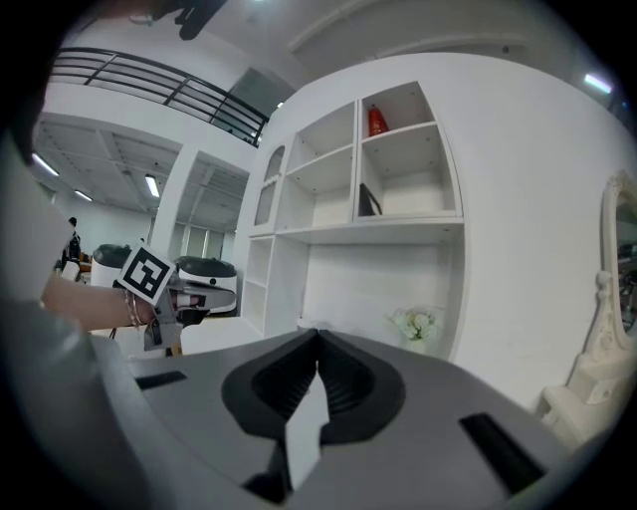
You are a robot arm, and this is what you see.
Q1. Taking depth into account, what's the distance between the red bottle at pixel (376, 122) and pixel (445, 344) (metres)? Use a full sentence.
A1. In the real scene, the red bottle at pixel (376, 122) and pixel (445, 344) are separated by 0.844 metres, point to point.

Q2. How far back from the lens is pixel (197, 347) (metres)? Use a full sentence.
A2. In this image, the depth of pixel (197, 347) is roughly 0.433 metres.

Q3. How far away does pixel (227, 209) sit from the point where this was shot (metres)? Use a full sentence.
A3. As far as I can tell, pixel (227, 209) is 3.766 metres from the camera.

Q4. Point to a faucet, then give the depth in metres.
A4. I can't spot any faucet.

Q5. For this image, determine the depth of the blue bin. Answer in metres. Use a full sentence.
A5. I can't find the blue bin in this picture.

